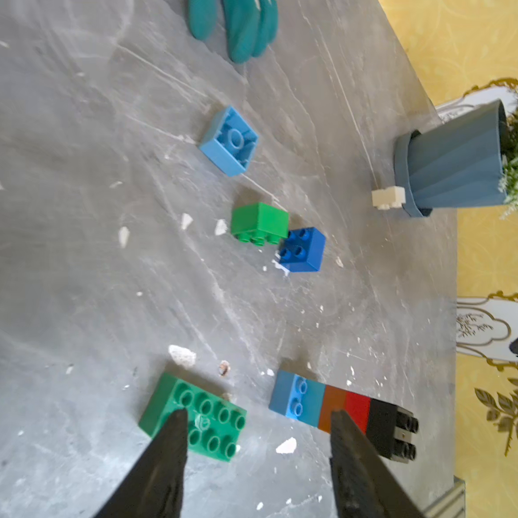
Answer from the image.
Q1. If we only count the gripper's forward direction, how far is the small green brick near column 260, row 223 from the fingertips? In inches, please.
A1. 5.4 in.

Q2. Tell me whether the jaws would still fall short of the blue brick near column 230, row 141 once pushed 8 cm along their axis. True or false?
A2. True.

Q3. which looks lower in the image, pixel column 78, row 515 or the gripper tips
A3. Pixel column 78, row 515.

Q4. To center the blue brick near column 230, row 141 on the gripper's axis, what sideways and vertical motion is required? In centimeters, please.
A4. Left: 1.8 cm, up: 6.1 cm.

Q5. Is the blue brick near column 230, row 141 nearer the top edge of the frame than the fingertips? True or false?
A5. True.

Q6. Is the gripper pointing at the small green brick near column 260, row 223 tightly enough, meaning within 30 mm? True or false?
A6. True.

